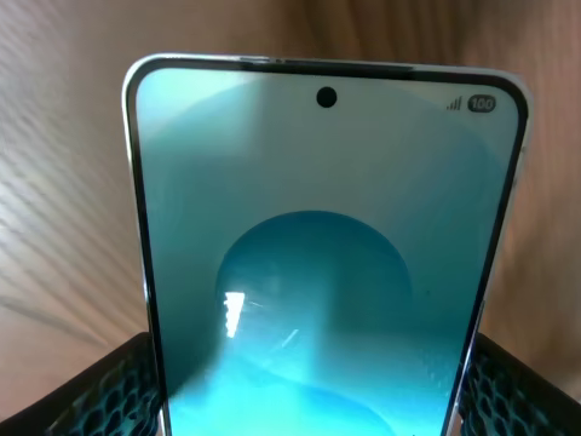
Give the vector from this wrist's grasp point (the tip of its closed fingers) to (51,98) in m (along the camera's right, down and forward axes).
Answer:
(-0.095, -0.080, 0.060)

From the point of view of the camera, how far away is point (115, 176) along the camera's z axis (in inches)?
6.99

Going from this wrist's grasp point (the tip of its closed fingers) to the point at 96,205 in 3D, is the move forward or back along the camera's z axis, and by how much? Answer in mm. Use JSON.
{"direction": "forward", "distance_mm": 86}

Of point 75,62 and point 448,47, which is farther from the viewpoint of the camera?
point 448,47

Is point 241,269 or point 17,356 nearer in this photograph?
point 241,269

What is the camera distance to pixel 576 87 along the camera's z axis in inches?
9.01

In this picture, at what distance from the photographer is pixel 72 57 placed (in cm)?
15.0

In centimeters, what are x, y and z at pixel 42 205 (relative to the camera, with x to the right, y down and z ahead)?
(-10.8, -0.6, 17.5)

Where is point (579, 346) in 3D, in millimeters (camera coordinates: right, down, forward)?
(314, 141, 413)

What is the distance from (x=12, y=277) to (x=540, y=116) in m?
0.30

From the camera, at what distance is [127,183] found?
0.592 ft

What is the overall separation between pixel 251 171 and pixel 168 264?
0.088 ft

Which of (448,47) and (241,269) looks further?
(448,47)

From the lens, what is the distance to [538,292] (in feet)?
1.08

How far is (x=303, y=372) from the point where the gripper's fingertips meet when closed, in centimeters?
0.7

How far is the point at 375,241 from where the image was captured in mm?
77

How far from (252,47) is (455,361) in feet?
0.47

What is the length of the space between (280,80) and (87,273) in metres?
0.17

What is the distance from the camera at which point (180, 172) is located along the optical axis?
75 millimetres

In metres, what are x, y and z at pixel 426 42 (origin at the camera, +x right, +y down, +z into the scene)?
(0.066, -0.085, 0.188)

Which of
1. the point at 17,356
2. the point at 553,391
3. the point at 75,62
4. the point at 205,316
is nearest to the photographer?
the point at 553,391

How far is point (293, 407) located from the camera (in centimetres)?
9.2

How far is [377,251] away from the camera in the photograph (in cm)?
7.7

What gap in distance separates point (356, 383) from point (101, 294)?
163 millimetres

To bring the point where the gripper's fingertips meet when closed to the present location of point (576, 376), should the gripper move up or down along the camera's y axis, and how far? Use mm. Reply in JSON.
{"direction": "down", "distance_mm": 155}

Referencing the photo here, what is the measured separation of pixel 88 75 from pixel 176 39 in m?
0.04

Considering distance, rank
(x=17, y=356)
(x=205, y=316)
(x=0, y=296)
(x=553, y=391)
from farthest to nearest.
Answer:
1. (x=17, y=356)
2. (x=0, y=296)
3. (x=205, y=316)
4. (x=553, y=391)
